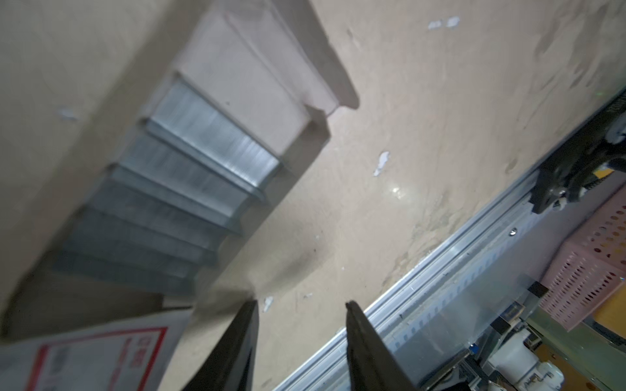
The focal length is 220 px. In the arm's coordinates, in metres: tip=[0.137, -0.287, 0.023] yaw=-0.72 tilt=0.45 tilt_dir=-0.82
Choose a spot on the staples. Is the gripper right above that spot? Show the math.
Staples: at (189, 189)
Spot straight below the gripper: (286, 288)
Gap right in the picture ≈ -0.029 m
Gap up in the picture ≈ 0.060 m
Picture right, in the arm's axes = (cos(yaw), sin(yaw)) = (cos(-0.72), sin(-0.72)) = (0.752, -0.659)
Picture up, in the arm's axes = (-sin(yaw), cos(yaw)) = (0.659, 0.752)
Move = gap right × picture right + gap up × picture up = -0.029 × (0.752, -0.659) + 0.060 × (0.659, 0.752) = (0.018, 0.064) m
New position = tip + move = (0.137, -0.287) + (0.018, 0.064) = (0.155, -0.223) m
Distance to move = √(0.018² + 0.064²) = 0.066 m
Lined up (within 0.02 m)? 0.066 ≥ 0.02, so no
